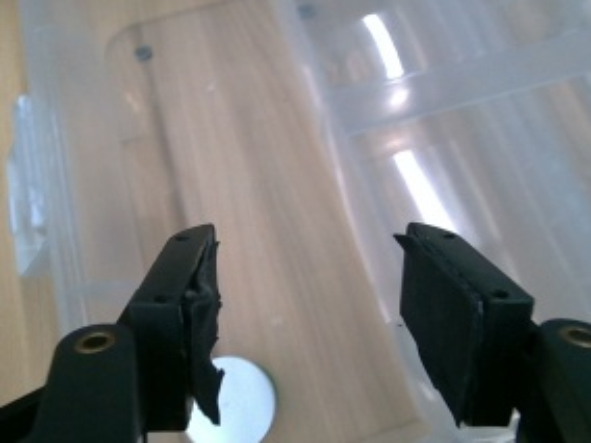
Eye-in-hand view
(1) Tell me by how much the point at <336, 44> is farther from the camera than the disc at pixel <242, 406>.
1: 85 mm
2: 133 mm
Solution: 1
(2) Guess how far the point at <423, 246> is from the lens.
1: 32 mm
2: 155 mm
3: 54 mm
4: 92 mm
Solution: 4
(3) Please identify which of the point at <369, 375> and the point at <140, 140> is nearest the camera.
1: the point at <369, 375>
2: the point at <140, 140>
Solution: 1
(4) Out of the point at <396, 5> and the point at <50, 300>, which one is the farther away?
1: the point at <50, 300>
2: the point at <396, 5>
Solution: 2
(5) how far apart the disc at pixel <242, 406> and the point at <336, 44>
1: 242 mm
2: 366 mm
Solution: 1
